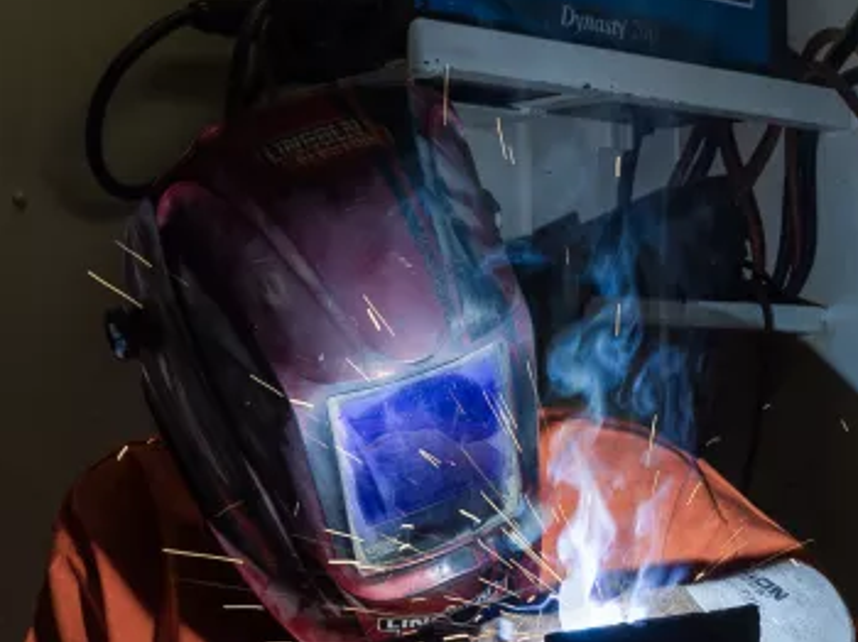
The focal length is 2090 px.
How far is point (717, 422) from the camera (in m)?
1.70
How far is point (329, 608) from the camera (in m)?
1.27
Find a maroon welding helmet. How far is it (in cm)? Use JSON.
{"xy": [339, 358], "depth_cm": 120.4}
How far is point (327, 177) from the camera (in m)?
1.24
